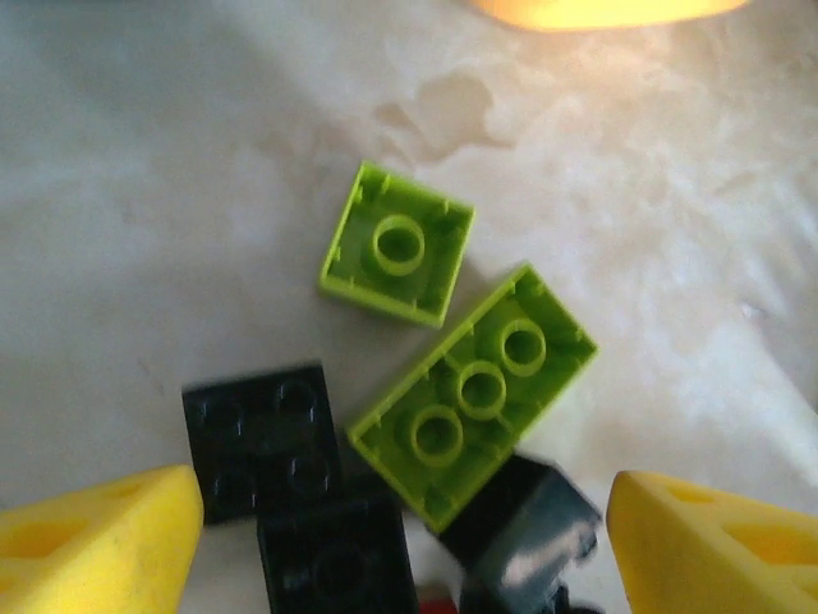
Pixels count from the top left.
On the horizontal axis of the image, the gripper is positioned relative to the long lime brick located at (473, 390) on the left.
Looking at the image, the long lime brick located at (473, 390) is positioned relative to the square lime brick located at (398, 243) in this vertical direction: down.
